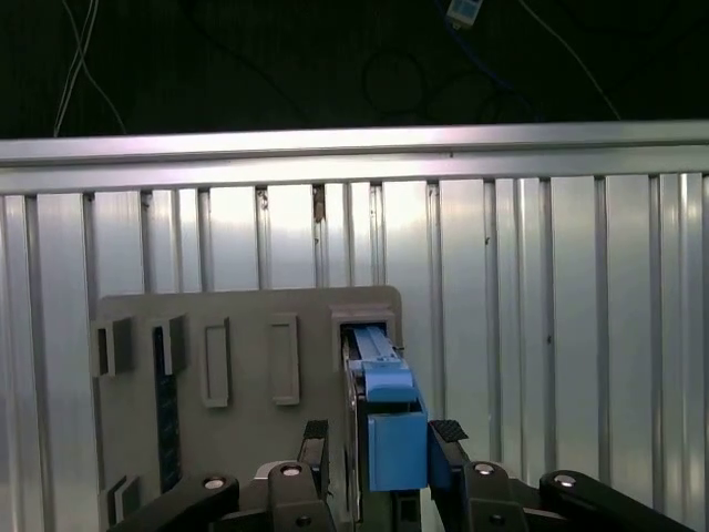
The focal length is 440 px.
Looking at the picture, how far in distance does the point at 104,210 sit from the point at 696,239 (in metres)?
0.414

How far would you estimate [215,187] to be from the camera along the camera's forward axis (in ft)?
0.985

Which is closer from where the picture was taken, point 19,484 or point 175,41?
point 19,484

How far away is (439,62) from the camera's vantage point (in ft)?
3.598

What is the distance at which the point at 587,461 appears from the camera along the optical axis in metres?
0.310

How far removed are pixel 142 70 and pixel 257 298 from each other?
1.058 meters

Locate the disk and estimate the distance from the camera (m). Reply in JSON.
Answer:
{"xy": [386, 376], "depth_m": 0.154}

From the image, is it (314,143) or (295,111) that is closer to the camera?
(314,143)

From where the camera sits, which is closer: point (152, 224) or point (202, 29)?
point (152, 224)

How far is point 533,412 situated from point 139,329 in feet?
0.911

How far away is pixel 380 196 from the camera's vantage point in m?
0.308

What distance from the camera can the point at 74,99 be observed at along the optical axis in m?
1.095

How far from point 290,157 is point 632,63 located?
120.0 centimetres

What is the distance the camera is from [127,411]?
295 mm

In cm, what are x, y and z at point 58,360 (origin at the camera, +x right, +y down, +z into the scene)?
(-20.3, 6.2, 30.0)

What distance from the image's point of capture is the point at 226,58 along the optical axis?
42.84 inches

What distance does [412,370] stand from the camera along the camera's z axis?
1.004 ft

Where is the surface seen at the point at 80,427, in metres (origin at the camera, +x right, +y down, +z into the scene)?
(-0.189, 0.109, 0.302)
